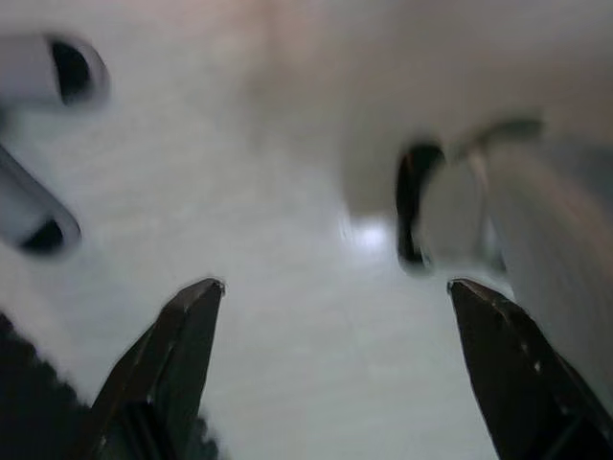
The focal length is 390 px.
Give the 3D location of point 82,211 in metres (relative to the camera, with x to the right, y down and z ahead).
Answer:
(-0.366, -0.028, 0.623)

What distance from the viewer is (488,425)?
3.52 inches

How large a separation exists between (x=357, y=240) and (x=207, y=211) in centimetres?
23.9

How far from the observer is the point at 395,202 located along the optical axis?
0.58 meters

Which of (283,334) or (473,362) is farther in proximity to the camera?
(283,334)

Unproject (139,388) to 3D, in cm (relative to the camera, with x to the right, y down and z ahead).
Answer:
(-2.9, 2.8, 6.7)

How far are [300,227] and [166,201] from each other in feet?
0.70

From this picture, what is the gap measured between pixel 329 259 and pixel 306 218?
78mm

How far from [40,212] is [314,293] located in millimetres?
437

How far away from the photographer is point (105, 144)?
0.60 meters

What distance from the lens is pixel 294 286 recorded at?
0.65 m

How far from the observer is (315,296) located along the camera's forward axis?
65.3 centimetres

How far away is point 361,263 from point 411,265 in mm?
81

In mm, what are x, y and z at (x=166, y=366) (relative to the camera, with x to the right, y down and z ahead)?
(-27, 25, 72)

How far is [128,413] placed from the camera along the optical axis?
0.211 ft

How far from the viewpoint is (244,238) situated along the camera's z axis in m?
0.62

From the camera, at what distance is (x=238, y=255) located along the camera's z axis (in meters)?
0.62

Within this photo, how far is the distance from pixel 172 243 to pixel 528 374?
1.996 feet

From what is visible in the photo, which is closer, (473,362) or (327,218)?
(473,362)

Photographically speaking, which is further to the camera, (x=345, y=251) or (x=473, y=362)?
(x=345, y=251)

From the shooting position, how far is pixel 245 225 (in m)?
0.61
